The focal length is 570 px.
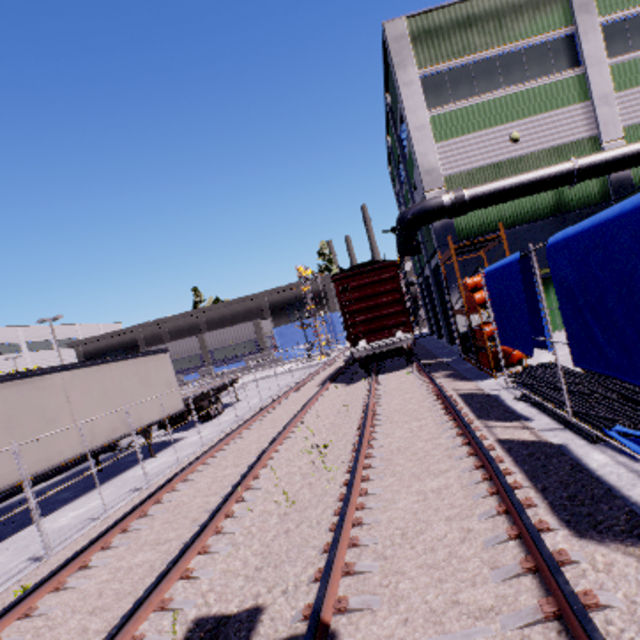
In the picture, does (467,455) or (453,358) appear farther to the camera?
(453,358)

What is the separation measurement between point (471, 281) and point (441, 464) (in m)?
10.0

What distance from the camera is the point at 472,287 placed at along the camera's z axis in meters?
17.7

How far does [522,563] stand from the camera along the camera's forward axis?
15.9 feet

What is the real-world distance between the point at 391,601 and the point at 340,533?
1545 mm

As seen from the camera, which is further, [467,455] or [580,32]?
[580,32]

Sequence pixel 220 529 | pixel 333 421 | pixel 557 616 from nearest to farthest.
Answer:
pixel 557 616 → pixel 220 529 → pixel 333 421

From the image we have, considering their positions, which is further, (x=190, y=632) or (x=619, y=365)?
(x=619, y=365)

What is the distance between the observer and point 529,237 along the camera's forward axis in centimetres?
2522

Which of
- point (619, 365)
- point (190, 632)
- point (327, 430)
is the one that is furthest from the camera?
point (327, 430)

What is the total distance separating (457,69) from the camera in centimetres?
2573

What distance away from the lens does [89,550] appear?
29.6 ft

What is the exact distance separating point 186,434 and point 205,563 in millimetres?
20097

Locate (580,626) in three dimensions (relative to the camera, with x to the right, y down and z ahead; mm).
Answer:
(1855, 2176, 3689)

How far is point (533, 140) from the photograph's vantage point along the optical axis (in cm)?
2519

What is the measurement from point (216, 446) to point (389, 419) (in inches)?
212

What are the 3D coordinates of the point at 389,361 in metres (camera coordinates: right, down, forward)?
(4.09, 2.46, 31.67)

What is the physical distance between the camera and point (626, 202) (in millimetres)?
5474

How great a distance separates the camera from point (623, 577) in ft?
14.3

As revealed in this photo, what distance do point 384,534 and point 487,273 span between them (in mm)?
8519

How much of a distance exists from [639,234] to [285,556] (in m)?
5.39

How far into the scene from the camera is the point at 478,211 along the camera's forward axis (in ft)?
83.7

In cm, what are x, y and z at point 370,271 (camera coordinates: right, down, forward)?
(244, -212, 2613)
